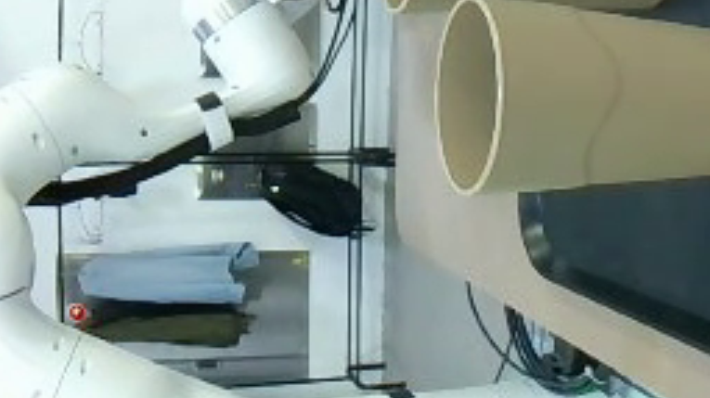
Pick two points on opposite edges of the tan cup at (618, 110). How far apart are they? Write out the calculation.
True size ≈ 7.1 cm
Opposite edges: (618, 18), (618, 182)
Apparent size = 182 − 18 = 164 px
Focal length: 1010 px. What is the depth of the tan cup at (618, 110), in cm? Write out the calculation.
Depth = focal length × true size ÷ apparent size = 1010 × 7.1 ÷ 164 = 43.7 cm
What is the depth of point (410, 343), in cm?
407.6
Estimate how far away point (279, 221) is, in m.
4.09
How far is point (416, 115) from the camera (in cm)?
107.0
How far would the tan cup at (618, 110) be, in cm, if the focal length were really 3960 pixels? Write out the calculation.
Depth = focal length × true size ÷ apparent size = 3960 × 7.1 ÷ 164 = 171.4 cm
